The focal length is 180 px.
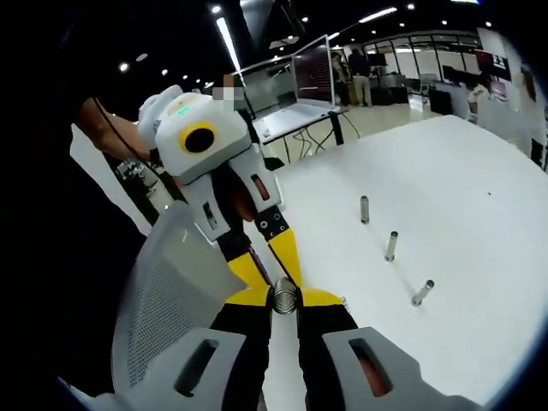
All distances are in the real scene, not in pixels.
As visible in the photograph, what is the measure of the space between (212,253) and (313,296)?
0.913 ft

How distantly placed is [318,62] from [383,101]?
4671mm

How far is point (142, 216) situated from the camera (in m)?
1.864

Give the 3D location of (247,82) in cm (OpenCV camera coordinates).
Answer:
(-104.6, -394.5, 458.2)

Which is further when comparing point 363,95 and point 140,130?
point 363,95

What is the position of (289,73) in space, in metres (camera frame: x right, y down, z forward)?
(0.282, -4.179, 4.424)

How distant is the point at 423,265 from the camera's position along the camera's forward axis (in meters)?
0.203

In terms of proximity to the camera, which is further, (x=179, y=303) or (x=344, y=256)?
(x=344, y=256)

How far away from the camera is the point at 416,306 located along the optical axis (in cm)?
16.6

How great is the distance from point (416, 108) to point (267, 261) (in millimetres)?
4951

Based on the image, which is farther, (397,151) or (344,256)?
(397,151)

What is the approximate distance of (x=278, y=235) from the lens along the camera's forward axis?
13.5cm

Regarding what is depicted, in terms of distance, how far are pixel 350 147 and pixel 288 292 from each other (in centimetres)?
57.4

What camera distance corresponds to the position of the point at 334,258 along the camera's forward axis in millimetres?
282

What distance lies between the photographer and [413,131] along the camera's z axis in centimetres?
52.6

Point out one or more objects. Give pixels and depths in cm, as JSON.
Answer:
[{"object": "spring", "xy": [282, 296], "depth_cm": 10.8}]

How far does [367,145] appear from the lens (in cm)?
54.5

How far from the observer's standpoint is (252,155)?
154mm
